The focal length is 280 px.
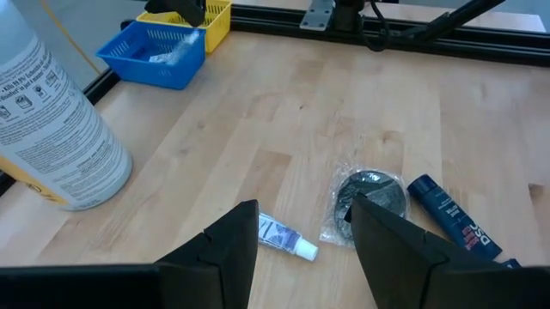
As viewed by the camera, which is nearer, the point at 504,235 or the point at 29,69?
the point at 29,69

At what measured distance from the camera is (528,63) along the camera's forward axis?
1.521 feet

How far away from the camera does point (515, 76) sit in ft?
1.48

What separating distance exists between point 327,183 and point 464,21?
1.195ft

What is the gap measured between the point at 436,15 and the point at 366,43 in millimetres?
189

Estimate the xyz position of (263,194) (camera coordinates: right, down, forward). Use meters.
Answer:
(-0.017, 0.046, 0.344)

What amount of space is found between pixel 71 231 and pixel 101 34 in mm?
2681

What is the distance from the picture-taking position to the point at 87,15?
8.601 feet

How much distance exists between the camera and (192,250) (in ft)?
0.21

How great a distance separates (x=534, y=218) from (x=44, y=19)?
362.5 centimetres

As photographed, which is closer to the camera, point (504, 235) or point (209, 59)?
point (504, 235)

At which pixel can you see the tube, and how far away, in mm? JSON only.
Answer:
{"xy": [284, 239], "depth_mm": 289}

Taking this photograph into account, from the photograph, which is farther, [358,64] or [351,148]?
[358,64]

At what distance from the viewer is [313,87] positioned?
0.46 m

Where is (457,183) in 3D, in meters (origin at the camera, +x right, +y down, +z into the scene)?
(0.220, 0.032, 0.337)

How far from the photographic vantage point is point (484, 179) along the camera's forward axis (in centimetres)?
33.8

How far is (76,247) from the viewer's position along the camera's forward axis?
12.44 inches

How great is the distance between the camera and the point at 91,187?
12.77 inches
